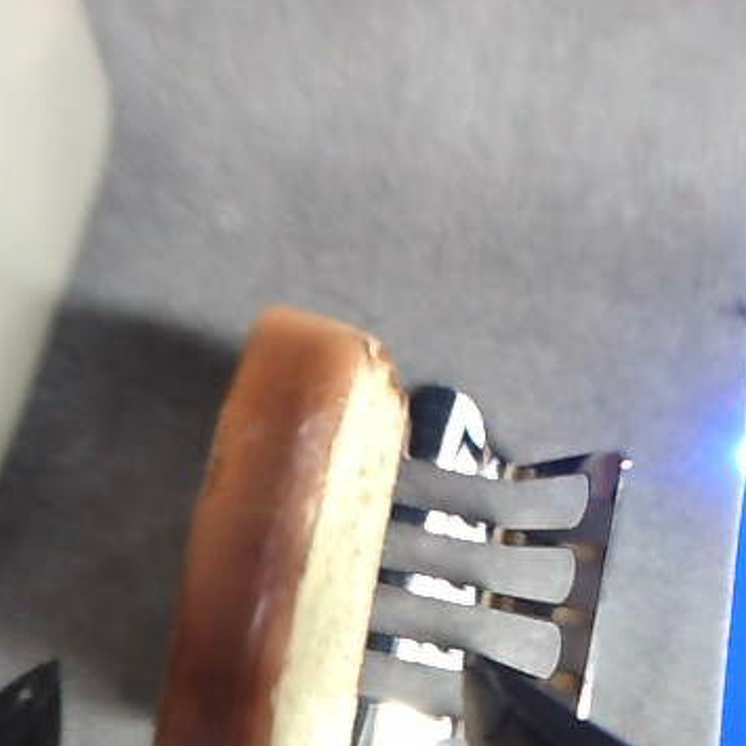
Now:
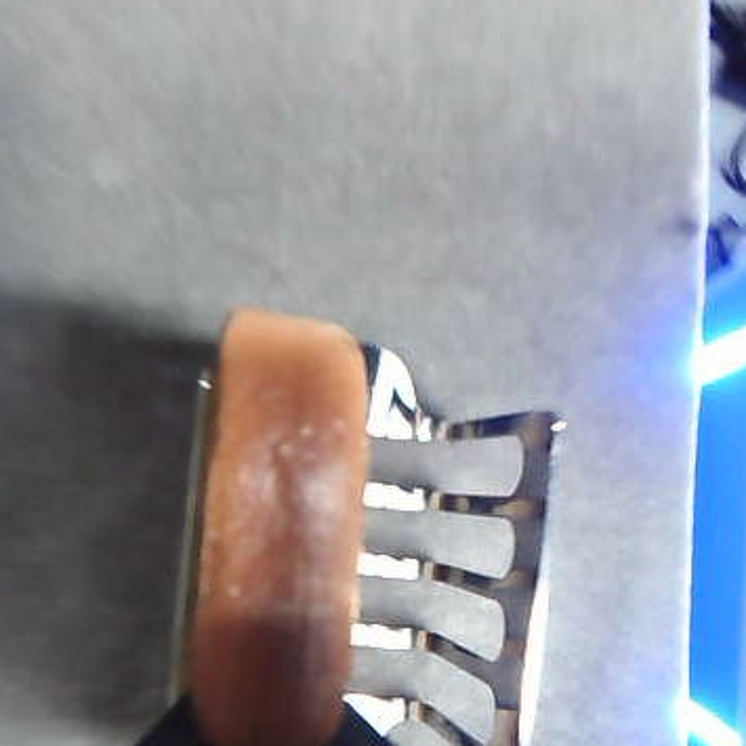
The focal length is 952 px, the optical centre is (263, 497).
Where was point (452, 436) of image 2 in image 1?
[517, 476]
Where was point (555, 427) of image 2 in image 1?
[623, 465]
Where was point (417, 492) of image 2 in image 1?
[480, 526]
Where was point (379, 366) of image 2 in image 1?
[453, 407]
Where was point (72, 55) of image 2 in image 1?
[210, 116]
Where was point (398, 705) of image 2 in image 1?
[444, 723]
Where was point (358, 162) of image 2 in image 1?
[451, 229]
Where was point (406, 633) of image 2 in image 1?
[457, 655]
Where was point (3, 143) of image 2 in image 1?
[141, 186]
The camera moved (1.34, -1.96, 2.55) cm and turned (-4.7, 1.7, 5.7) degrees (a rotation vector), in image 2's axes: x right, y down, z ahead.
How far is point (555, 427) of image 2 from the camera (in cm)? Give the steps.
In image 1: (623, 465)
Lens distortion: small
Without the rotation = (623, 465) rotated by (4.7, -1.7, -5.7) degrees = (585, 353)
Disparity in y = 353 - 427 = -74 px
Pixels from centre = 353 - 497 = -144 px
Depth = (focal length * move down - pixels from centre * move ahead) / disparity = (952 * (-1.96) - (-144) * 2.55) / (-74) = (-1865.92 - (-367.2)) / (-74) = -1498.72 / (-74) = 20.3 cm
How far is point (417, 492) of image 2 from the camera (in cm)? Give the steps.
In image 1: (480, 526)
Lens distortion: small
Without the rotation = (480, 526) rotated by (4.7, -1.7, -5.7) degrees = (449, 428)
Disparity in y = 428 - 492 = -64 px
Pixels from centre = 428 - 497 = -69 px
Depth = (focal length * move down - pixels from centre * move ahead) / disparity = (952 * (-1.96) - (-69) * 2.55) / (-64) = (-1865.92 - (-175.95)) / (-64) = -1689.97 / (-64) = 26.4 cm
